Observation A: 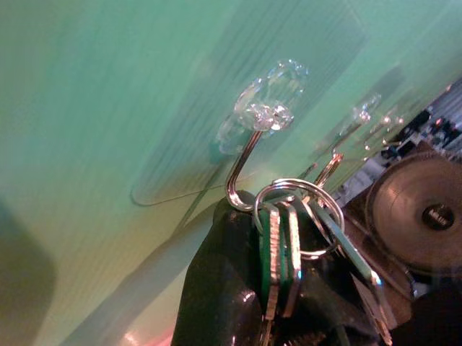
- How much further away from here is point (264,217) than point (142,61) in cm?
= 2.2
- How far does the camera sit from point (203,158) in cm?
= 7.7
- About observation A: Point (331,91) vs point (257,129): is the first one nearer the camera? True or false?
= false
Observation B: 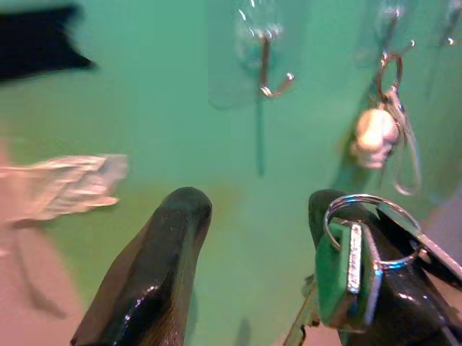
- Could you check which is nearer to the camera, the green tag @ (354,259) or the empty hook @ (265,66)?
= green tag
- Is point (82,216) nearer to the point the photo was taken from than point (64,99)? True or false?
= false
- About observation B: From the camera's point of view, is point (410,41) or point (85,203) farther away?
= point (410,41)
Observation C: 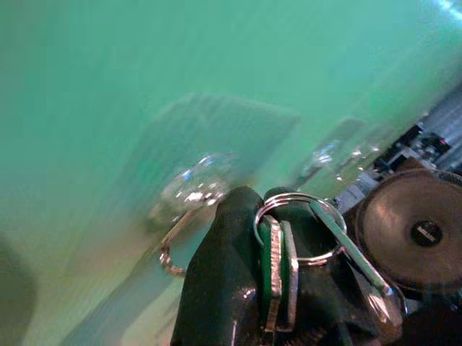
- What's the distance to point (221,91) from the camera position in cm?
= 6.1
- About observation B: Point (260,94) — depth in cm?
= 13.4
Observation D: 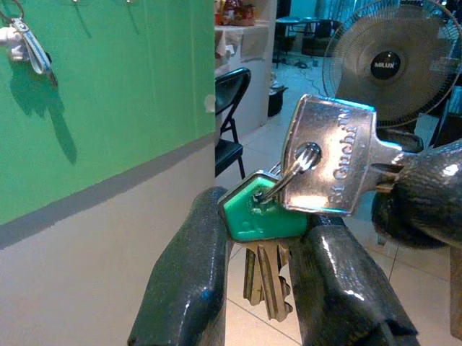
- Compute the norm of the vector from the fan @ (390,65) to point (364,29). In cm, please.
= 16.1
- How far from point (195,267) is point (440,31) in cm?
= 121.6
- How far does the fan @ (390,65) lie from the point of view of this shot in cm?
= 103.0
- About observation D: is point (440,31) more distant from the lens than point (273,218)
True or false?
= true
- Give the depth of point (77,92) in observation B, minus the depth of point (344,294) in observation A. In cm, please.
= 2.9
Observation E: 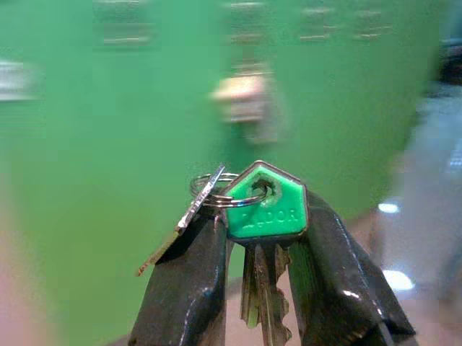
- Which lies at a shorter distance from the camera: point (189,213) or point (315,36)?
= point (189,213)
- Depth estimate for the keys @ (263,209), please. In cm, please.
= 7.8
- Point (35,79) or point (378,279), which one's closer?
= point (378,279)
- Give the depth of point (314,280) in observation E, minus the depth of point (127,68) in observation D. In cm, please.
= -44.6
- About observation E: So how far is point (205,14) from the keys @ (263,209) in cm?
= 20.3
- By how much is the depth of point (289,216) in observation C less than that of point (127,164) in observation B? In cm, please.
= 3.3
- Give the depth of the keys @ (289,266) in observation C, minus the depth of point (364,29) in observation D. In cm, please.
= -99.6
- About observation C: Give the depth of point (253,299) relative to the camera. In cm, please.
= 5.7
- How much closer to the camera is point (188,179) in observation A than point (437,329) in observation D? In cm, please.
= 83.4
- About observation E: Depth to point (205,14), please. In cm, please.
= 22.8
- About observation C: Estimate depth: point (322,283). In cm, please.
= 6.0
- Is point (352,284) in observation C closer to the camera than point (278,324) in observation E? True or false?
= true
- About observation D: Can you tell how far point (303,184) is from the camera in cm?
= 7.2
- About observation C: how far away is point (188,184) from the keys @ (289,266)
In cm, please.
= 3.3
